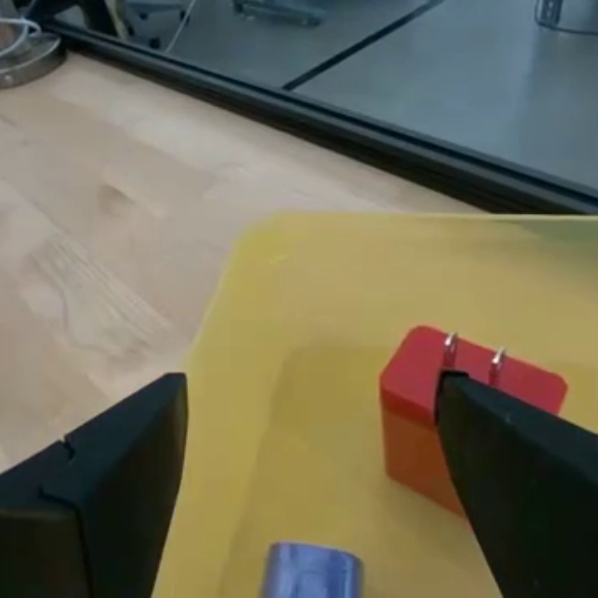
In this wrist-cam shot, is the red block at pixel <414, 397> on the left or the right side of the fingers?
Right.
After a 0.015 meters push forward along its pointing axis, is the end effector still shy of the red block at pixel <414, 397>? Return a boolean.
True
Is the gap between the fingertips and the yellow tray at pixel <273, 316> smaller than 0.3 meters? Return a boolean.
True
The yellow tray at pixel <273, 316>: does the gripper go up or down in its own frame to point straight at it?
Down.
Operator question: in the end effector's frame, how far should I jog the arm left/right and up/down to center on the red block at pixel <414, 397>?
Right: 0.033 meters / down: 0.022 meters.
